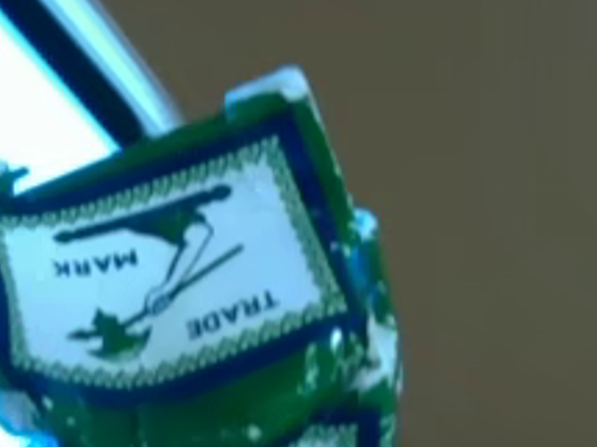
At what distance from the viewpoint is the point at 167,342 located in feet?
0.21

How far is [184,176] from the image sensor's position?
0.07 m

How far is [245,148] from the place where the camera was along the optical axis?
0.07 meters

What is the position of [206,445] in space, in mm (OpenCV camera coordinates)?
(-7, 16, 64)

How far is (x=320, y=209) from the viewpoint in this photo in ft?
0.22

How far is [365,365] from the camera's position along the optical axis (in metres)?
0.07

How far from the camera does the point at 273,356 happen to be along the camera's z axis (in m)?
0.07

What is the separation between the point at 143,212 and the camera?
0.07 meters

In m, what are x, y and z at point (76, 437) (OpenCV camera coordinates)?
(-0.016, 0.015, 0.063)

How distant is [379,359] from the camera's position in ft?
0.22

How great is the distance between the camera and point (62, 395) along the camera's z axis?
0.208 feet

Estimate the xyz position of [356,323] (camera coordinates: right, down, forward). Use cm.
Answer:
(0.4, 0.7, 6.6)
